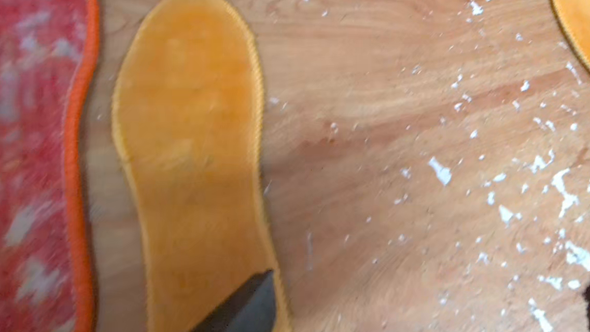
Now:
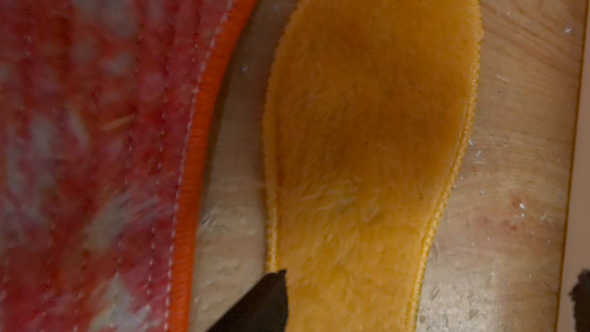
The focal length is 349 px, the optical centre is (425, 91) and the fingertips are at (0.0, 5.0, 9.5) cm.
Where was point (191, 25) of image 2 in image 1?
[52, 99]
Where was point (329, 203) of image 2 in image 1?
[171, 164]
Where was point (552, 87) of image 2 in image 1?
[327, 48]
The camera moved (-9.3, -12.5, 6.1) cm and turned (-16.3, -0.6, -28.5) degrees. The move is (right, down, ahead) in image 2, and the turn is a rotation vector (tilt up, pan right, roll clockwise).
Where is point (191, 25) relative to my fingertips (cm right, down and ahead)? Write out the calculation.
Match in image 1: (52, 99)
Lens distortion: small
With the camera's turn undone = (52, 99) rotated by (16.3, 0.6, 28.5) degrees = (88, -199)
Shift in y = -199 - 25 = -224 px
Pixels from centre = -199 - 91 = -290 px
Depth = (focal length * move down - pixels from centre * move ahead) / shift = (349 * (-12.5) - (-290) * 6.1) / (-224) = (-4362.5 - (-1769)) / (-224) = -2593.5 / (-224) = 11.6 cm
Right of the camera = (x - centre x) * depth / focal length = (191 - 425) * 11.6 / 349 = -7.8 cm
Down from the camera = (y - centre y) * depth / focal length = (25 - 91) * 11.6 / 349 = -2.2 cm
Offset = (right, down, depth) - fingertips = (-7.8, -2.2, 11.6) - (0.0, 5.0, 9.5) = (-7.8, -7.2, 2.1) cm
If I closed now, would that point be between the fingertips? no
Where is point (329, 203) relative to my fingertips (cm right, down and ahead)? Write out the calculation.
Match in image 1: (171, 164)
Lens distortion: small
With the camera's turn undone = (171, 164) rotated by (16.3, 0.6, 28.5) degrees = (189, -65)
Shift in y = -65 - 203 = -268 px
Pixels from centre = -65 - 91 = -156 px
Depth = (focal length * move down - pixels from centre * move ahead) / shift = (349 * (-12.5) - (-156) * 6.1) / (-268) = (-4362.5 - (-951.6)) / (-268) = -3410.9 / (-268) = 12.7 cm
Right of the camera ~ -3.5 cm
Down from the camera ~ 3.8 cm
Offset = (right, down, depth) - fingertips = (-3.5, 3.8, 12.7) - (0.0, 5.0, 9.5) = (-3.5, -1.2, 3.2) cm
If I closed now, would that point be between the fingertips? no
